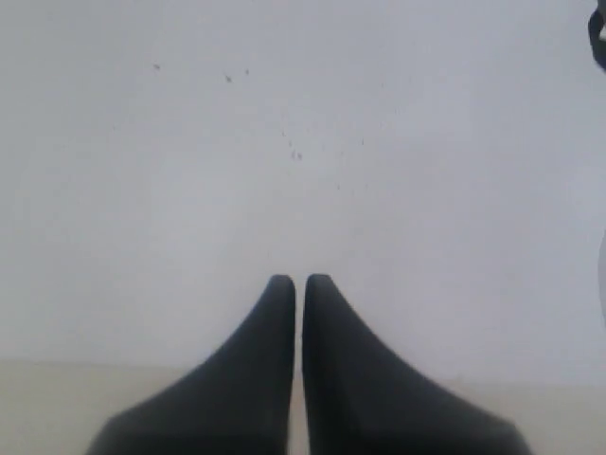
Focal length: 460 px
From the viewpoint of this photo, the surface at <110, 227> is 65.7cm away.
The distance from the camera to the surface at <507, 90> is 65.3cm.
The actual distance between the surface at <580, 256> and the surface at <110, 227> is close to 70.4cm.
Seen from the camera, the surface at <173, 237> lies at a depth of 66.7cm.
